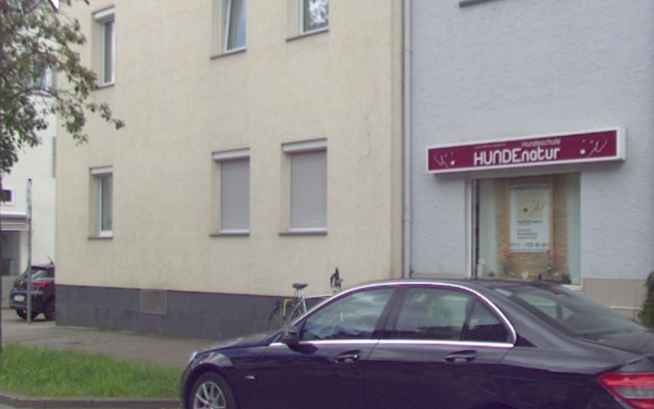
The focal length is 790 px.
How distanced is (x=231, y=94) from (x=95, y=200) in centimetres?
447

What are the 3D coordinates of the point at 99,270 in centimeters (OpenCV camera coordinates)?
(-440, 123, 1531)

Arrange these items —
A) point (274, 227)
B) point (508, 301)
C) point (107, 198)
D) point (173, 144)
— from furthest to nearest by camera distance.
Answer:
1. point (107, 198)
2. point (173, 144)
3. point (274, 227)
4. point (508, 301)

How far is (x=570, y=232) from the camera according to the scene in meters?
9.69

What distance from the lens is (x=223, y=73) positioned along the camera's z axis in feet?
42.9

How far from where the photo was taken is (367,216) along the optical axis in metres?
11.0

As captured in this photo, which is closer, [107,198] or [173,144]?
[173,144]

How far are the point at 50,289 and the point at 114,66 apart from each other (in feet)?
19.9

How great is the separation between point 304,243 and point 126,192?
15.4 feet

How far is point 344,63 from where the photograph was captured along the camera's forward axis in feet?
37.3

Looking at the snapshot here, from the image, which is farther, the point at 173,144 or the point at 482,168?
the point at 173,144

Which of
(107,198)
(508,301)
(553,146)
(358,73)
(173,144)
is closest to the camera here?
(508,301)

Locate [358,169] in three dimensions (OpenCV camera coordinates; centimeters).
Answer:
(44, -47, 1111)

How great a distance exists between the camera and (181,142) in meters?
13.8

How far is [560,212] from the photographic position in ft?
32.1

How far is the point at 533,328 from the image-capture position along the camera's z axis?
16.1 ft

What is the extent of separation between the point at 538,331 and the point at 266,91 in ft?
27.0

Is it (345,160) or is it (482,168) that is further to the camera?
(345,160)

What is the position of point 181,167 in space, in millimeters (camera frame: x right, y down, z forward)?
(-2501, -614, 13702)

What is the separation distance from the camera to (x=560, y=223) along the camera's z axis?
32.1 ft

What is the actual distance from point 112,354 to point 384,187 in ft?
13.9

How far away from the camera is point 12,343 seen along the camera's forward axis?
39.2 feet

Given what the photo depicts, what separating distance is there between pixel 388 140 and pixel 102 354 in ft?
15.4
